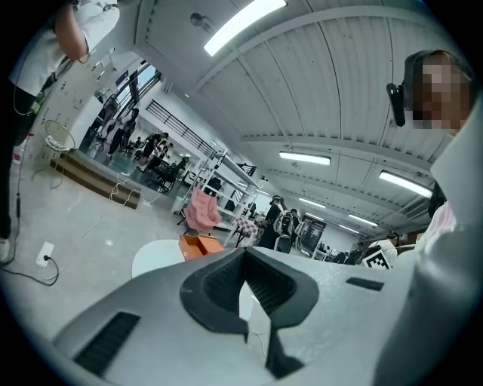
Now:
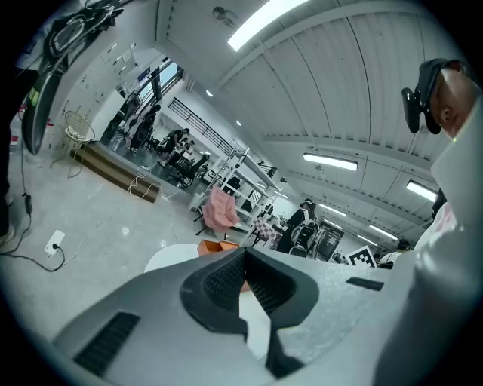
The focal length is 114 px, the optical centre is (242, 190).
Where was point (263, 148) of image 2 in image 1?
[242, 148]
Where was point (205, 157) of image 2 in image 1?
[185, 160]
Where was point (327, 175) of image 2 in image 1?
[304, 170]
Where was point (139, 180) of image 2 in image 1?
[119, 187]
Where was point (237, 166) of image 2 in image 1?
[216, 167]
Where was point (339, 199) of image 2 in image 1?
[317, 192]
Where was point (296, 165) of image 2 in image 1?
[274, 163]
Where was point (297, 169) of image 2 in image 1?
[275, 166]
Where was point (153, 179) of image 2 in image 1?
[133, 185]
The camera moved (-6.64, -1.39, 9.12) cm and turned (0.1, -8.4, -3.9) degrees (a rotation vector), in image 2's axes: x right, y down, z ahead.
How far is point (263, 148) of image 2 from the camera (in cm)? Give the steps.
Match in image 1: (242, 148)
Lens distortion: small
Corrected for the turn = (242, 148) rotated by (-0.1, 8.4, 3.9) degrees = (262, 148)
Shift in x = 262 - 263 = -1 px, too small to triangulate
Depth by eye ~ 361.4 cm
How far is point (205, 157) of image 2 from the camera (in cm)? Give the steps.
Match in image 1: (185, 160)
Lens distortion: small
Corrected for the turn = (185, 160) rotated by (-0.1, 8.4, 3.9) degrees = (207, 159)
Shift in x = 207 - 205 = 2 px, too small to triangulate
Depth by eye ~ 305.0 cm
